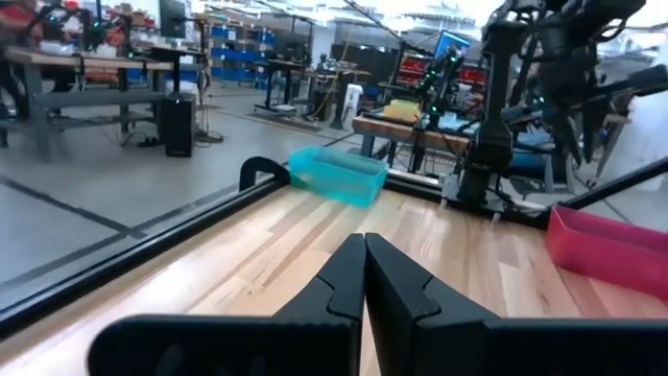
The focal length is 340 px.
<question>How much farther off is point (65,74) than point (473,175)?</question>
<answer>I'd say 2.44 metres.</answer>
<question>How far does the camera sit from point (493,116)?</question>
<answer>Depth: 0.68 metres.</answer>
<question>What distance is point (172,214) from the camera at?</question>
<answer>Depth: 2.26 metres.</answer>
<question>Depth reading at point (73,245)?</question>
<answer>About 1.78 metres.</answer>
